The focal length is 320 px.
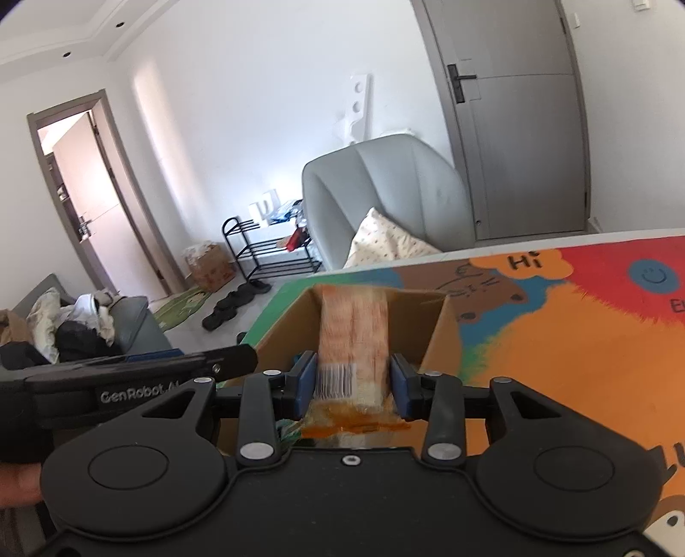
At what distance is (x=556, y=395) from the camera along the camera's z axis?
0.817 feet

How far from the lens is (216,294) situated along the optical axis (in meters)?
2.400

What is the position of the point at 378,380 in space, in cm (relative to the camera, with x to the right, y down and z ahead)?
(1.1, 4.0, 12.6)

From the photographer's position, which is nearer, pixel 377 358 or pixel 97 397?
pixel 97 397

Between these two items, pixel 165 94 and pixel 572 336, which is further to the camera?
pixel 165 94

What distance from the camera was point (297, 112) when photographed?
176.8cm

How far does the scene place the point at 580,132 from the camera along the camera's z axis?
1370 mm

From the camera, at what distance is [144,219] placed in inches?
89.76

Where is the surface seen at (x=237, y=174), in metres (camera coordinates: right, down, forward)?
(-0.821, -0.781, 2.116)

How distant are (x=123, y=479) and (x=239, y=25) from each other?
7.593 feet

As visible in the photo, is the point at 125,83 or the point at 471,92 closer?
the point at 471,92

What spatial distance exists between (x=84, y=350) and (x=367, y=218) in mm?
1309

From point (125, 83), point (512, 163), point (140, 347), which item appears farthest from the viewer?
point (125, 83)

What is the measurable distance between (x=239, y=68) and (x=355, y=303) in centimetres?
217.7

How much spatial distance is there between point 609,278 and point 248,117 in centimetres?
213.3

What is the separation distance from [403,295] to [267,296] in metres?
1.966

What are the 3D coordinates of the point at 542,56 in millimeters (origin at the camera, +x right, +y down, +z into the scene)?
(1059, -1252, 1201)

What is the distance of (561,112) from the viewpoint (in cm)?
134.7

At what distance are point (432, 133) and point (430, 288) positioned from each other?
59.62 inches

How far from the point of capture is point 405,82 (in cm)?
152.2

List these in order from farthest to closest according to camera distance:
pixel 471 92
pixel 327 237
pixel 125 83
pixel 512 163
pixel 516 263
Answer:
pixel 125 83 → pixel 512 163 → pixel 471 92 → pixel 327 237 → pixel 516 263

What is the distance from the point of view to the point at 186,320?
218.3cm

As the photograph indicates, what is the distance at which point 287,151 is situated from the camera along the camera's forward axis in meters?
1.936
